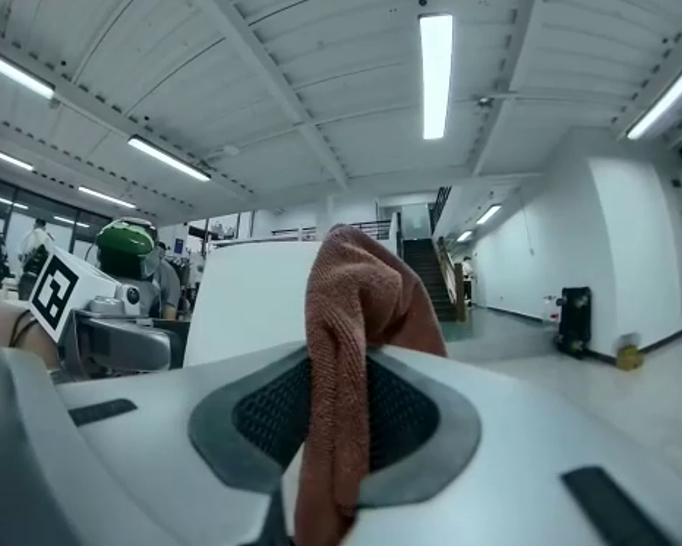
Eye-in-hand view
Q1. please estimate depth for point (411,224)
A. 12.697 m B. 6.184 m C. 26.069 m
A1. B

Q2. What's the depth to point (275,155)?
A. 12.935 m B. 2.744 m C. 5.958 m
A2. B

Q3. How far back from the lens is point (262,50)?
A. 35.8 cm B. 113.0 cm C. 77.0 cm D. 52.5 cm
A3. B

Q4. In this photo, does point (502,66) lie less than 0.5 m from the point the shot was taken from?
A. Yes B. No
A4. B

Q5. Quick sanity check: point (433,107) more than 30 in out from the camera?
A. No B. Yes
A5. B

